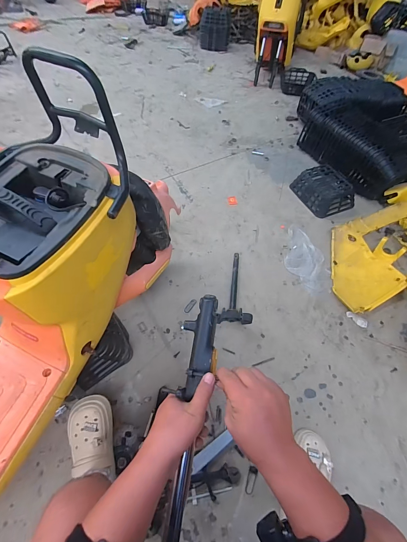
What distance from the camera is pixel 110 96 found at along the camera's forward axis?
211.1cm

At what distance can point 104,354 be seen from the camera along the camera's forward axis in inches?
32.41

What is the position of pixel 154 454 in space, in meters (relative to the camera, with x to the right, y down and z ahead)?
(-0.062, 0.233, 0.340)

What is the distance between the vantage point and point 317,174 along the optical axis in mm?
1514

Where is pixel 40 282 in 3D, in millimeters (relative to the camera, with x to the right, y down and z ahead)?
(-291, 21, 479)

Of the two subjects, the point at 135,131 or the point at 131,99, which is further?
the point at 131,99

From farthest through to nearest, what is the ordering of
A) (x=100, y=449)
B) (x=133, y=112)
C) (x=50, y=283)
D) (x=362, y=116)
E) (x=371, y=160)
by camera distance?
(x=133, y=112) > (x=362, y=116) > (x=371, y=160) > (x=100, y=449) > (x=50, y=283)

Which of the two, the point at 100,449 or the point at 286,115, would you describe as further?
the point at 286,115

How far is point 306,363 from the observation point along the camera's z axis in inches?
39.71

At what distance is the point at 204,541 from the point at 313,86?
2.55 metres

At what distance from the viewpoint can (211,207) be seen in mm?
1471

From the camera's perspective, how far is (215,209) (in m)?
1.46

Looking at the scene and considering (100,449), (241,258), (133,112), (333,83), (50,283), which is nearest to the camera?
(50,283)

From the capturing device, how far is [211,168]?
168.2cm

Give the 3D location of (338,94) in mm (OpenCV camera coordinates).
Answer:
(881, -1157, 1752)

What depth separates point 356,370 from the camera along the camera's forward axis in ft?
3.30

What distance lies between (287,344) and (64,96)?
2551 mm

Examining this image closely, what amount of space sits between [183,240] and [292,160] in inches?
40.17

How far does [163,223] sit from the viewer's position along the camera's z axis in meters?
0.75

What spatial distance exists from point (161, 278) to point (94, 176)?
26.37 inches

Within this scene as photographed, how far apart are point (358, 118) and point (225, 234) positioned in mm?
1085

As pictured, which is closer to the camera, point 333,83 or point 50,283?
point 50,283

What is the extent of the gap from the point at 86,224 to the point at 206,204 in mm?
1037
